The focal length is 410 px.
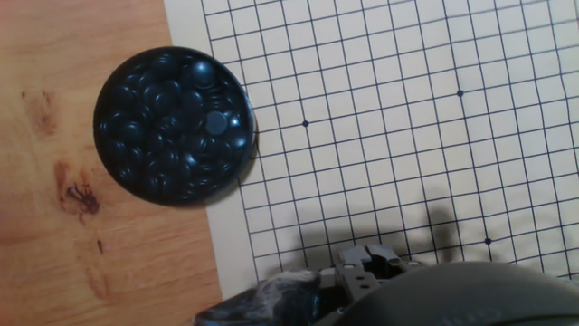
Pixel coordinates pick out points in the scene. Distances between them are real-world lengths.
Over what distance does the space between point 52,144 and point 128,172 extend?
0.335 feet

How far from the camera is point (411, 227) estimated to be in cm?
37.6

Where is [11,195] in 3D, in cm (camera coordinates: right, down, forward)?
(-26.6, 2.7, 38.3)

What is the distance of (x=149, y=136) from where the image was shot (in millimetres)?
342

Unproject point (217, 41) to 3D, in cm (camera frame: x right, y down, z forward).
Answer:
(-7.1, -11.4, 37.5)

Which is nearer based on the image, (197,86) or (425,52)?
(197,86)

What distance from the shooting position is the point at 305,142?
0.376 metres

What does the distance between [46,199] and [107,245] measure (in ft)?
0.233

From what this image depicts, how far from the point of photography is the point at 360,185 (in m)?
0.376

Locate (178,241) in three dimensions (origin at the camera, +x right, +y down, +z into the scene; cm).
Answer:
(-10.9, 7.0, 38.2)

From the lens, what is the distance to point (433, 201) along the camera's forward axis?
0.375m

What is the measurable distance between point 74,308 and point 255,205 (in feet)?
0.640

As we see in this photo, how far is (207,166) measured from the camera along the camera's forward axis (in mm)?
342

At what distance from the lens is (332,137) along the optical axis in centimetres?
37.5

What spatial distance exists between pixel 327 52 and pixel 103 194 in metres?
0.244

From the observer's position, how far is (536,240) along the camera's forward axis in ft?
1.227

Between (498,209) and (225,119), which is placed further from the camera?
(498,209)

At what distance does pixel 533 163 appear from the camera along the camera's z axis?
37.2cm

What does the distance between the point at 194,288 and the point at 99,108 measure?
0.180m

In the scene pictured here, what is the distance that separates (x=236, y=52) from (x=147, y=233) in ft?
0.610

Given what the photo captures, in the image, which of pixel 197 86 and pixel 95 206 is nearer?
pixel 197 86
